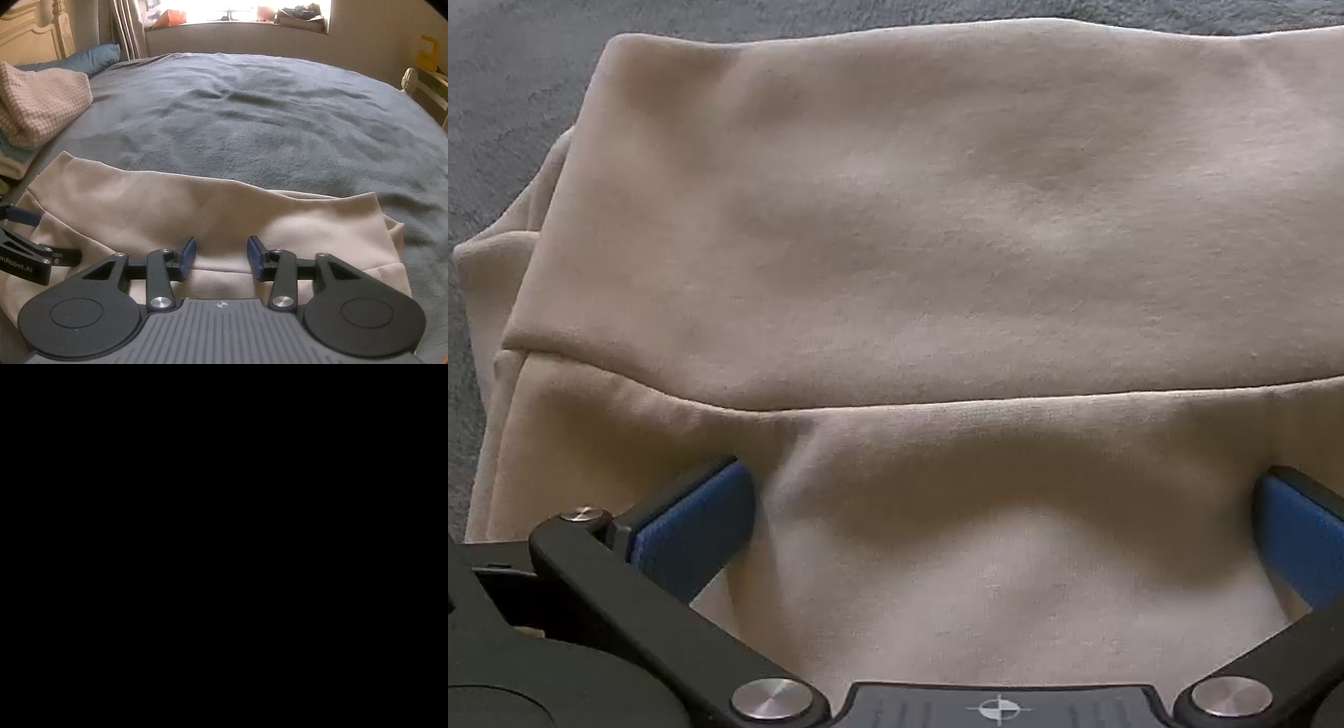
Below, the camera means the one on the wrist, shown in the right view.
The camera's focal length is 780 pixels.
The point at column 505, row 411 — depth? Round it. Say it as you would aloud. fifteen centimetres
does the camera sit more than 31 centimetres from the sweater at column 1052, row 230 no
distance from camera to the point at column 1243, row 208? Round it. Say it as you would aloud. fourteen centimetres
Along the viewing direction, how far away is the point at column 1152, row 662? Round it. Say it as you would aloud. thirteen centimetres
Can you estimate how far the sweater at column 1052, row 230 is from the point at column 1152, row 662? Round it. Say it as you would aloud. nine centimetres
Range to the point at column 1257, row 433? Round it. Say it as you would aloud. thirteen centimetres
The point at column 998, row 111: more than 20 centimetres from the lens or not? no
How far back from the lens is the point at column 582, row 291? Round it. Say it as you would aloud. sixteen centimetres
